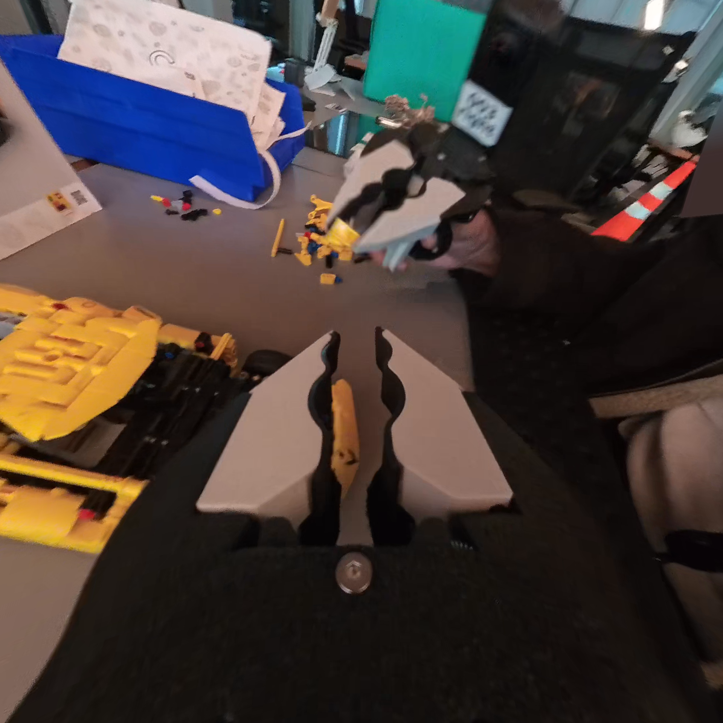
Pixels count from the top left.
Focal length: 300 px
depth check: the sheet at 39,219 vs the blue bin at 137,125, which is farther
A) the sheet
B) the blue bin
B
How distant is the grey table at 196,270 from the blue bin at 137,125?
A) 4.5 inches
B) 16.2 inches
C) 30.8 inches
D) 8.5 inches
D
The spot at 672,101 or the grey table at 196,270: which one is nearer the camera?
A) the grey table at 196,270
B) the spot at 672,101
A
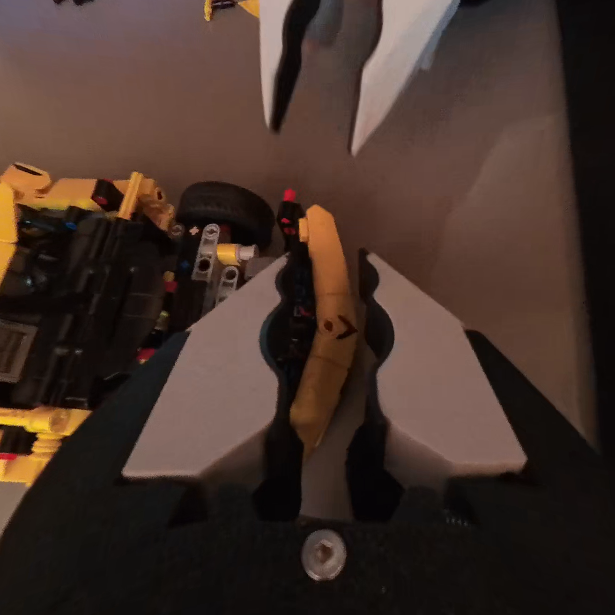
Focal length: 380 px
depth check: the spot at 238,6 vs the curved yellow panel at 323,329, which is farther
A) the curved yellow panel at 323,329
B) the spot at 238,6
B
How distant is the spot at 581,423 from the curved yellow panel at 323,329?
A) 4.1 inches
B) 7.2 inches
A
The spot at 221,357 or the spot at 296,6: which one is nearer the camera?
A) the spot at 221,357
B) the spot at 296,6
A
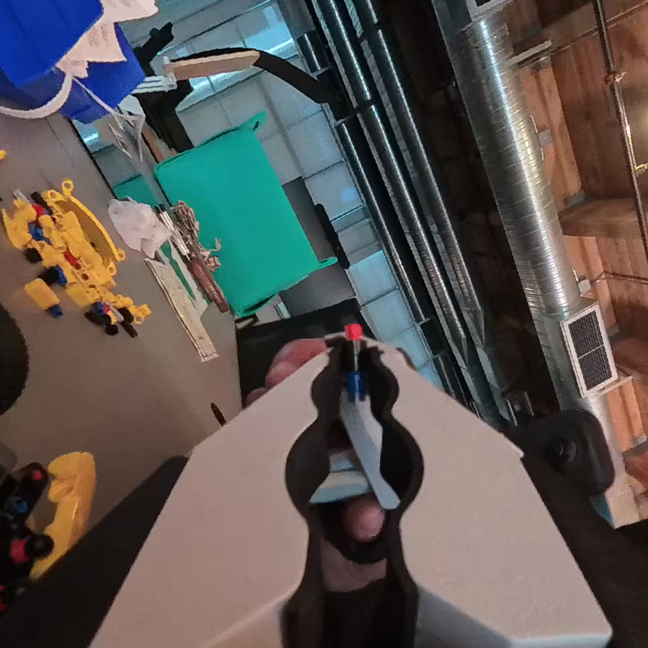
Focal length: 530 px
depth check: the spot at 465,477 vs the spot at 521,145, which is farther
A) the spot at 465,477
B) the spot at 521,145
B
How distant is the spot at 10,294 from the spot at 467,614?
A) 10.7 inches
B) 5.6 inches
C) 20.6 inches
A
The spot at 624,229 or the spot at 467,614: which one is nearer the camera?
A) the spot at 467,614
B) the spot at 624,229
A
